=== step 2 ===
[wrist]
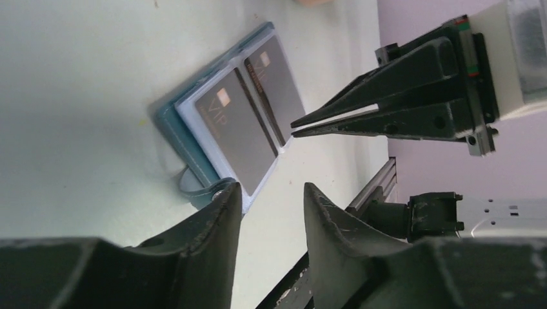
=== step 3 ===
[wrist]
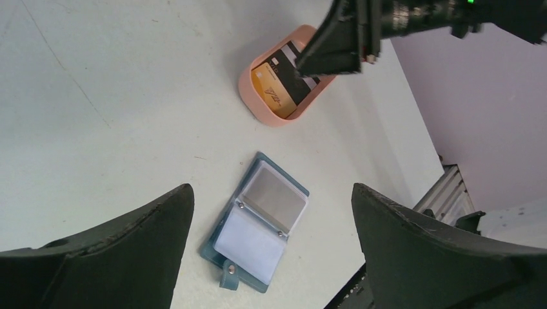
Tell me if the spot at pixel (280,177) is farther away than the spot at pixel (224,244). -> yes
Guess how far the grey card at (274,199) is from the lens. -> 38.1cm
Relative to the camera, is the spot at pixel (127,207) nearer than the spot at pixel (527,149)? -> yes
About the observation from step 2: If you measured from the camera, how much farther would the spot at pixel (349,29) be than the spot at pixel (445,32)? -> 32.4cm
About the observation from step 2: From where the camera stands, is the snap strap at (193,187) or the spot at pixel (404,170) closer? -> the snap strap at (193,187)
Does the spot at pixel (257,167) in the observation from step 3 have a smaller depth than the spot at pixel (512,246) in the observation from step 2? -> no
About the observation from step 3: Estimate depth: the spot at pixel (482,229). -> 43.8cm
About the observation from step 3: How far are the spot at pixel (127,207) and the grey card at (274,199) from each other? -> 18.0cm
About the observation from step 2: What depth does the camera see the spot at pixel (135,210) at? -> 14.9cm
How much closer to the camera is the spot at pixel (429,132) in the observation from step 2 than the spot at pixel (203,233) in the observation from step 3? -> 16.5cm
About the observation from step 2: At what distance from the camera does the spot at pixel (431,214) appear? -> 43.4cm
